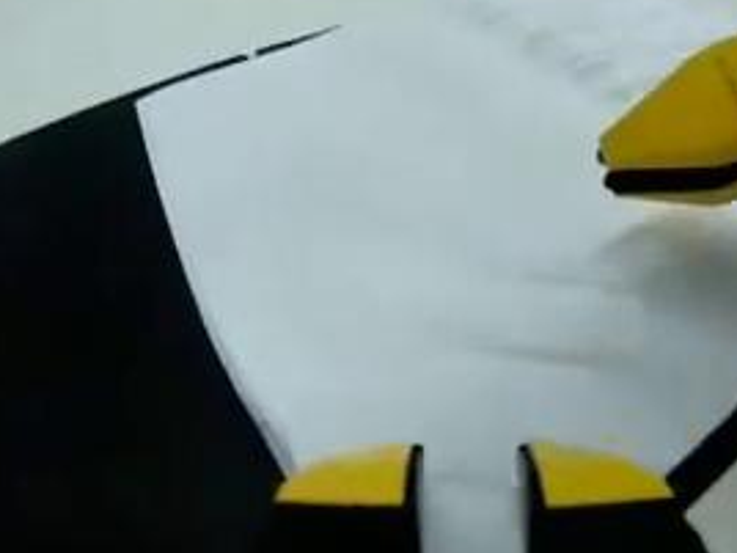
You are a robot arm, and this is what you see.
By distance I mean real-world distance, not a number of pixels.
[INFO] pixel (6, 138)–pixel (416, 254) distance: 26.7 centimetres
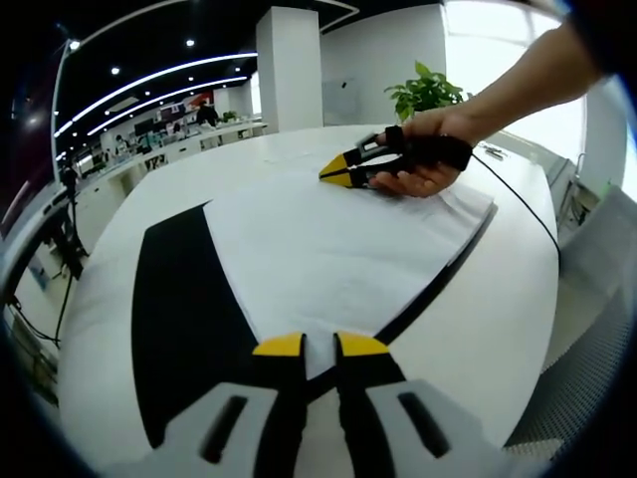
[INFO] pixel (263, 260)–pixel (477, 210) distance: 27.2 centimetres
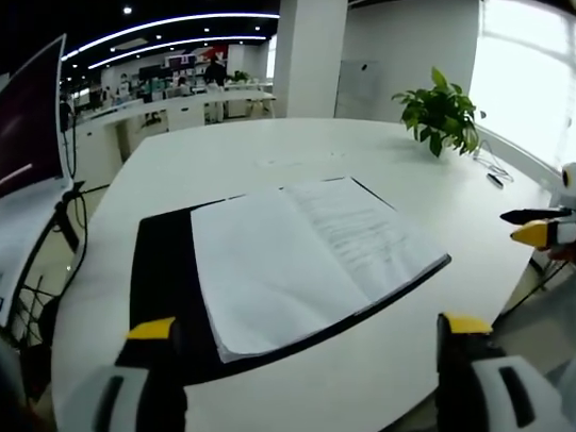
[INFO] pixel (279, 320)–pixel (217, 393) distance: 11.0 centimetres
